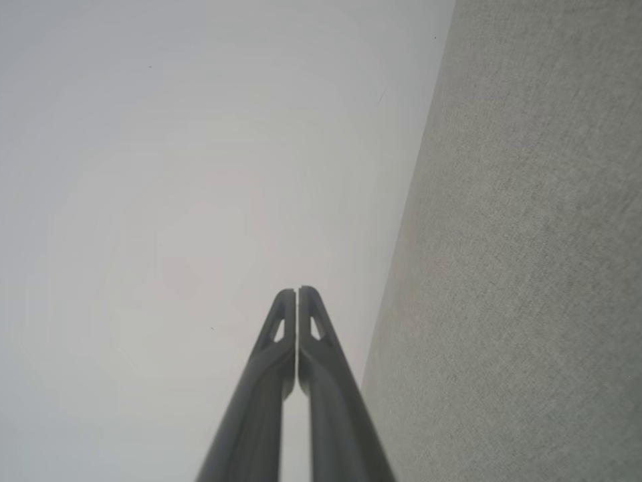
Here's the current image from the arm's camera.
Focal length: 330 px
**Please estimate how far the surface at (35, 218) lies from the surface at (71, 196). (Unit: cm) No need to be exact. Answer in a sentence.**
That's roughly 7 centimetres.

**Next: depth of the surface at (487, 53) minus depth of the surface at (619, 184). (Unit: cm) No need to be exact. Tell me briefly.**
About 10 centimetres further away.

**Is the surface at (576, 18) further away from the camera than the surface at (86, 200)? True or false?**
False

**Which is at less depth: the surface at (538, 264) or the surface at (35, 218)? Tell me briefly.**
Going with the surface at (538, 264).

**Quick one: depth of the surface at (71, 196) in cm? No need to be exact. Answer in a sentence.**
The camera is 44 centimetres from the surface at (71, 196).

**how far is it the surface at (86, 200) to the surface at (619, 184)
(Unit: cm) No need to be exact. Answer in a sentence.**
It comes to 56 centimetres.

